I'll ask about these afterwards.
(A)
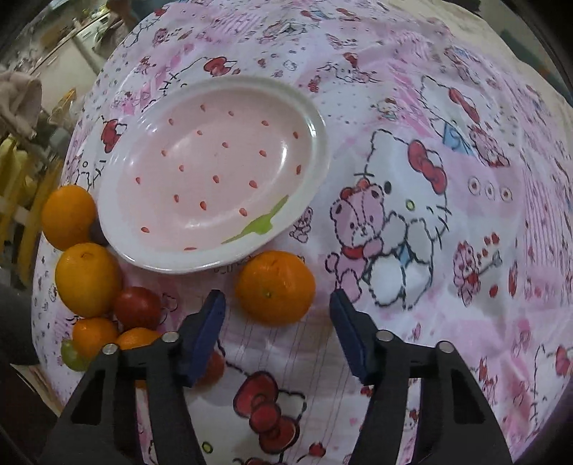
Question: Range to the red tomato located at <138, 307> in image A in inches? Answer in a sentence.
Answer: The red tomato located at <138, 307> in image A appears at a camera distance of 4.8 inches.

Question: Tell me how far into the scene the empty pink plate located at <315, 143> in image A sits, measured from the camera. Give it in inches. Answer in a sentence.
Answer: The distance from the camera to the empty pink plate located at <315, 143> in image A is 5.8 inches.

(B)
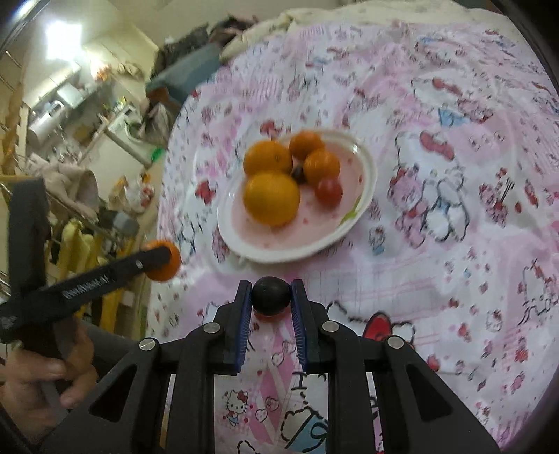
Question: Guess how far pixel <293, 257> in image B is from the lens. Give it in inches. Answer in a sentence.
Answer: Pixel <293, 257> in image B has a depth from the camera of 7.2 inches.

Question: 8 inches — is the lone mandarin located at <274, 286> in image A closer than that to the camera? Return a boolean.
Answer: true

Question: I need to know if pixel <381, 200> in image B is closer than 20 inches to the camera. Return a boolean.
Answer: true

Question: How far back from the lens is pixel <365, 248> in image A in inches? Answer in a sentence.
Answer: The z-distance from the camera to pixel <365, 248> in image A is 5.1 inches.

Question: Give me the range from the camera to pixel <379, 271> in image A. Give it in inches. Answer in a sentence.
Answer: The camera depth at pixel <379, 271> in image A is 4.9 inches.

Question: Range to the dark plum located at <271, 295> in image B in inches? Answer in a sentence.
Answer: The distance from the camera to the dark plum located at <271, 295> in image B is 4.3 inches.

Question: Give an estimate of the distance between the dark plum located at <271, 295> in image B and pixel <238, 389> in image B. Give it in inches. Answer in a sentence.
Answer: Measured point to point, the dark plum located at <271, 295> in image B and pixel <238, 389> in image B are 4.9 inches apart.

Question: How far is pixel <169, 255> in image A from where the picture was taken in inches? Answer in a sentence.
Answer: By my estimate, pixel <169, 255> in image A is 5.0 inches from the camera.

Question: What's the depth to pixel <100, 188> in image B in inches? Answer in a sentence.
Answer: Looking through the camera, pixel <100, 188> in image B is about 69.6 inches away.

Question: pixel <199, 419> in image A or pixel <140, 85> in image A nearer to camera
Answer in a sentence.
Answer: Looking at pixel <199, 419> in image A and pixel <140, 85> in image A, what sits nearer the lens is pixel <199, 419> in image A.

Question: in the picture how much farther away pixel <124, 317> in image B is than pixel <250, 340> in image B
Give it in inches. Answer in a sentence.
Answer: Pixel <124, 317> in image B is more remote from the camera than pixel <250, 340> in image B by 35.8 inches.

